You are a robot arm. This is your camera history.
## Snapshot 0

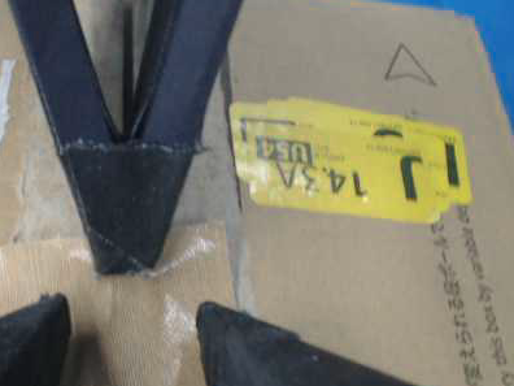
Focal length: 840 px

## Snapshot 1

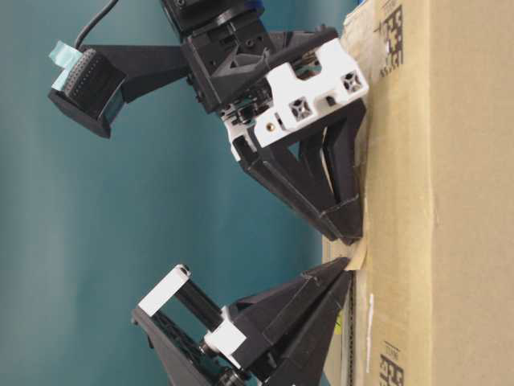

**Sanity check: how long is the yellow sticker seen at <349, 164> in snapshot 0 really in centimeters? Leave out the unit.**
6.0

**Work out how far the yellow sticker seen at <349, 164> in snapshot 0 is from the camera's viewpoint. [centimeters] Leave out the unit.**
20.6

